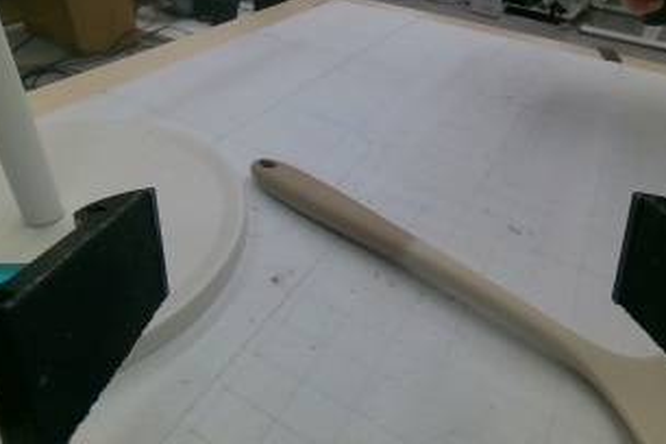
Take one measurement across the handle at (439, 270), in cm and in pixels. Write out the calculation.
Actual size ~ 21.0 cm
Edges: (253, 164), (595, 359)
Apparent size = sqrt((595 - 253)**2 + (359 - 164)**2) = 394 px
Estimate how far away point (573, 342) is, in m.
0.209
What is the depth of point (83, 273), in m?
0.066
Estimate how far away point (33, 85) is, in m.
1.774
